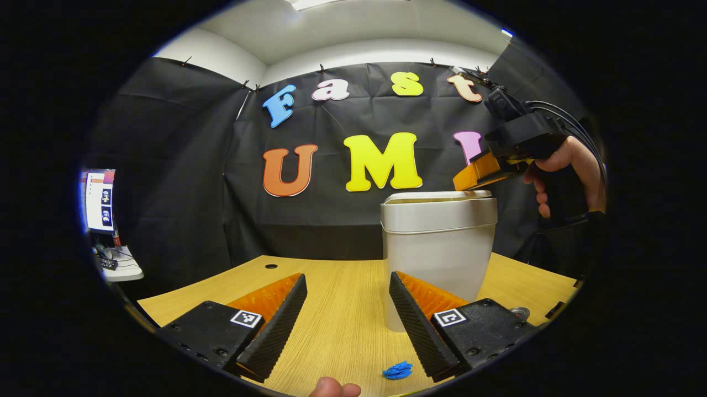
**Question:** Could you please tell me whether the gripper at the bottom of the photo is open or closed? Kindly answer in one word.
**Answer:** Open

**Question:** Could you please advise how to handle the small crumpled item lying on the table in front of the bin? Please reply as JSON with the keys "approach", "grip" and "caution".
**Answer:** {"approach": "Come down slowly from above with the jaws on either side of it", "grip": "Pinch it gently but firmly enough that it does not slip", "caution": "Avoid pressing the jaw tips hard into the table or bumping the bin"}

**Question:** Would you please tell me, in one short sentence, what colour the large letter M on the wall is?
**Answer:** The letter M is yellow.

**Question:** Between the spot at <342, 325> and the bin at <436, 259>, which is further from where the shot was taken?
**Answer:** The spot at <342, 325>, it's more distant.

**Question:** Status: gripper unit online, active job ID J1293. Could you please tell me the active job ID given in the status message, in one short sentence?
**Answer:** The active job ID is J1293.

